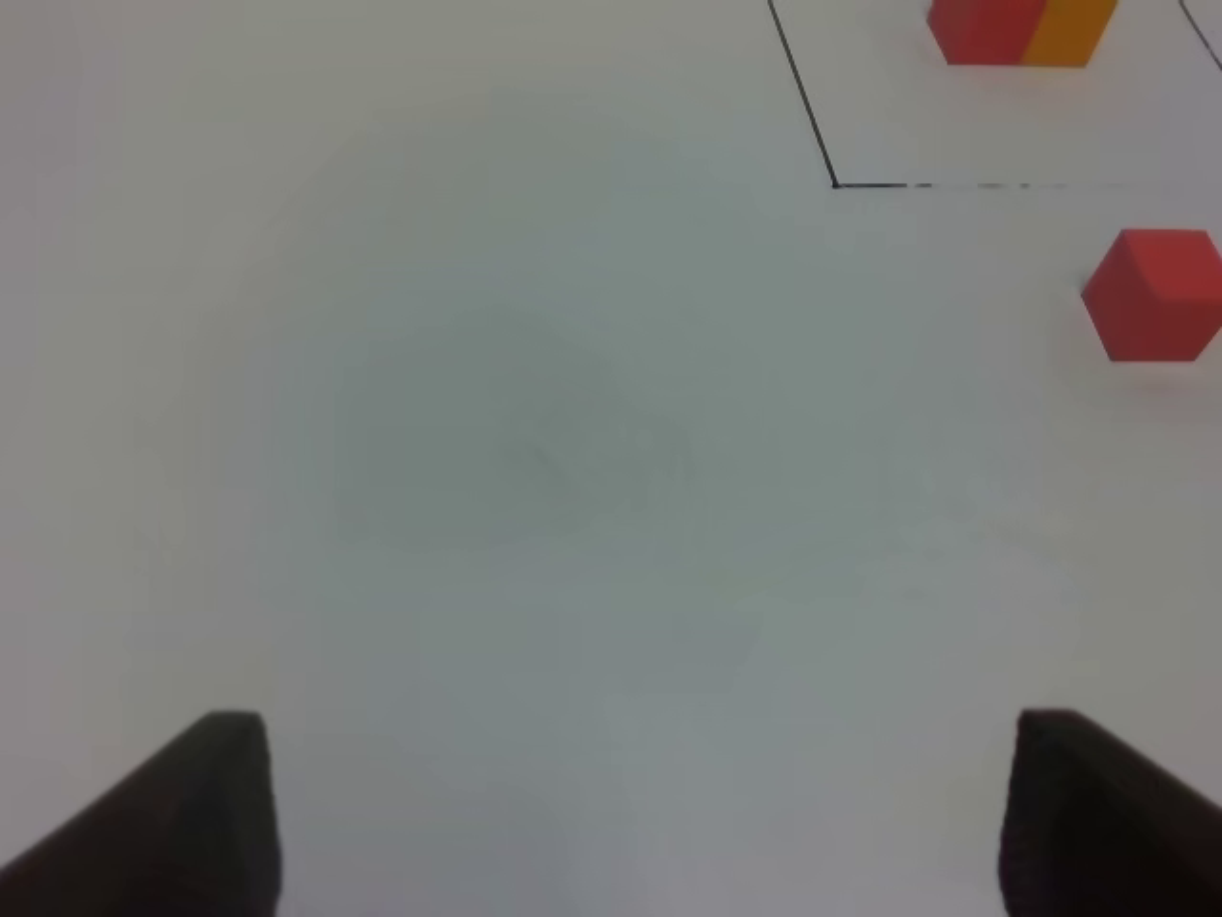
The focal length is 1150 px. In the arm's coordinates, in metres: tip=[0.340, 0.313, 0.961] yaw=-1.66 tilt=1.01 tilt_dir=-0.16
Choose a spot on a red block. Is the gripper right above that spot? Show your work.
Red block: pixel (1156, 295)
Where the gripper would land: below the picture
Offset right in the picture ≈ 0.233 m
Offset up in the picture ≈ 0.272 m
Picture right, in the arm's axes = (cos(yaw), sin(yaw)) = (cos(-1.66), sin(-1.66)) = (-0.089, -0.996)
Picture up, in the arm's axes = (-sin(yaw), cos(yaw)) = (0.996, -0.089)
Move = offset right · picture right + offset up · picture up = 0.233 · (-0.089, -0.996) + 0.272 · (0.996, -0.089) = (0.250, -0.256) m
Goal = tip + move = (0.340, 0.313) + (0.250, -0.256) = (0.590, 0.057) m
Distance to move = √(0.250² + (-0.256)²) = 0.358 m
Lined up (within 0.02 m)? 0.358 ≥ 0.02, so no
